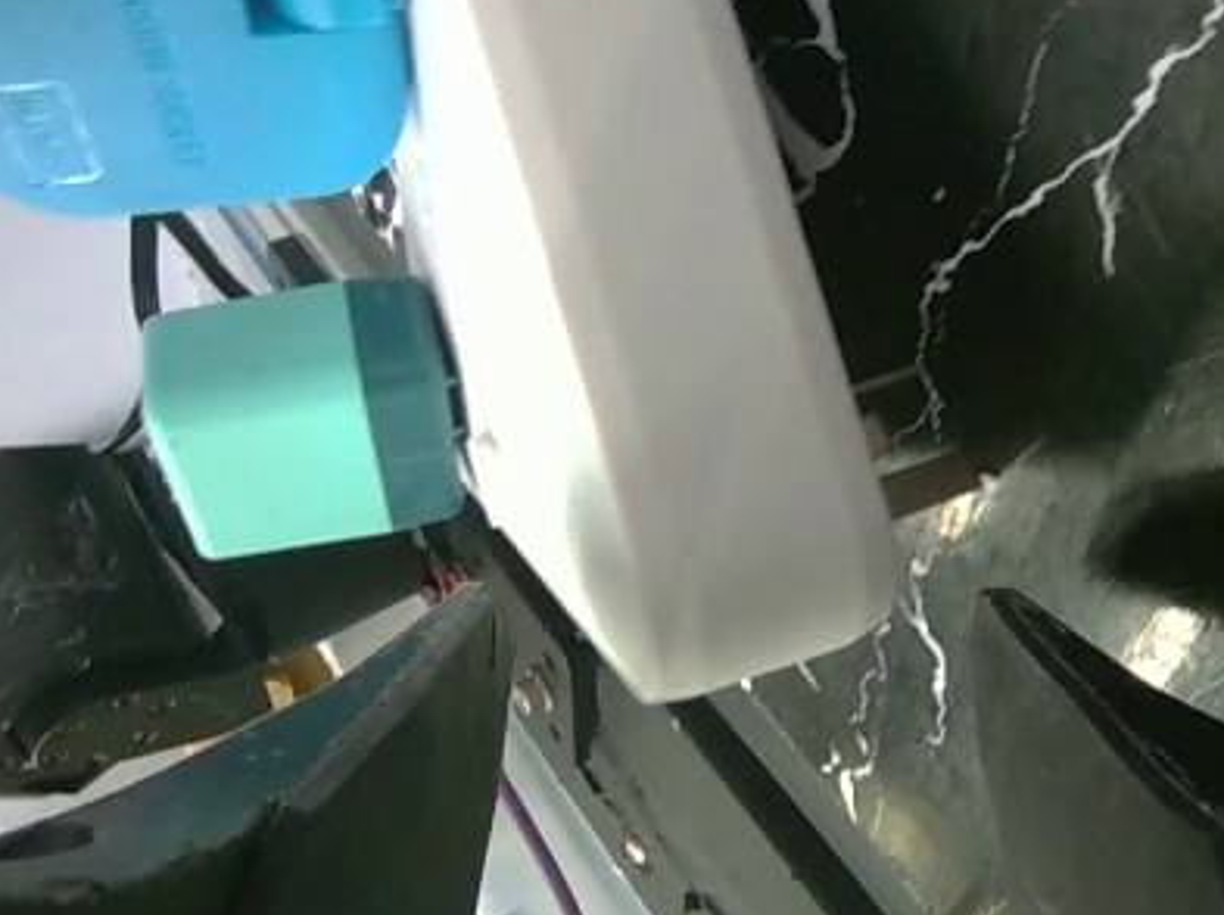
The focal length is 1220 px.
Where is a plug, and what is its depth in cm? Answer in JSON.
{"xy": [306, 418], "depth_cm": 18.8}
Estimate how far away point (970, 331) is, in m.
0.147
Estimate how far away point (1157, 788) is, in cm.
8.3
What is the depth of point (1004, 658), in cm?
12.6
